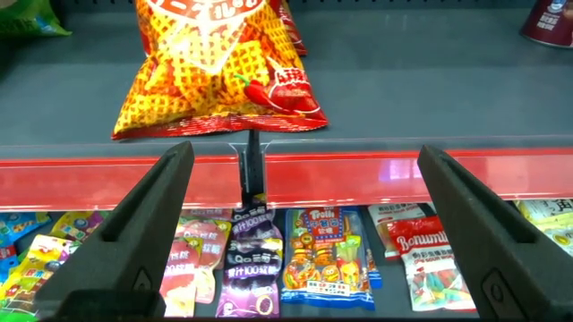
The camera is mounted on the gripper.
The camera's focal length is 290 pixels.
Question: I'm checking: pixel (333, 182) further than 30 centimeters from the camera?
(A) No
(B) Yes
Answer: A

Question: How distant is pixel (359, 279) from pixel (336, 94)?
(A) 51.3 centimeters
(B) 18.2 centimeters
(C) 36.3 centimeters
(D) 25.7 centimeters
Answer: C

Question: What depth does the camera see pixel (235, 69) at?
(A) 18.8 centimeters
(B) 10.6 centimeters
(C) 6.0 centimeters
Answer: A

